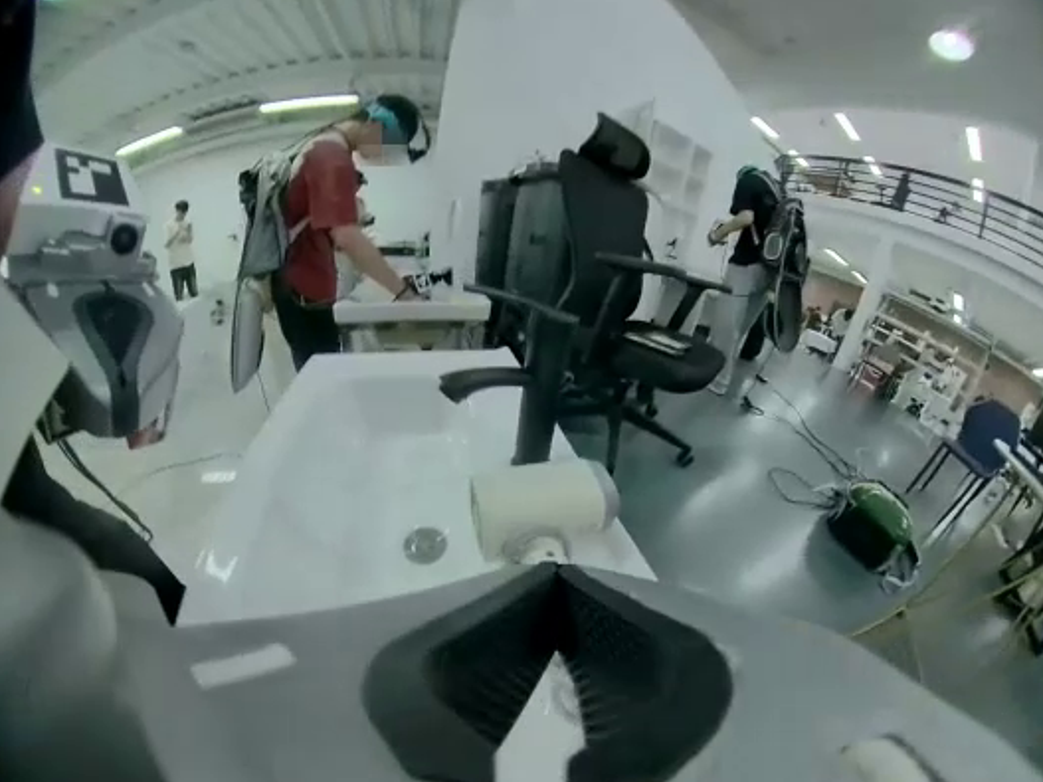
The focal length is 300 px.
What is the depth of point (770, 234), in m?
1.200
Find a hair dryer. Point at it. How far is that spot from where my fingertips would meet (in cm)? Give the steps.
Where the fingertips would meet: at (541, 562), depth ≈ 10.7 cm
Hair dryer: at (543, 503), depth ≈ 22.4 cm
Forward = object depth - fingertip depth = 22.4 - 10.7 = 11.7 cm
Right of the fingertips ≈ -0.6 cm
Down from the fingertips ≈ 1.0 cm
Distance = √(forward² + right² + down²) = √(11.7² + (-0.6)² + 1.0²) = 11.8 cm
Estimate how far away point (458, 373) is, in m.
0.246
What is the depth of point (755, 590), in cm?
71.5
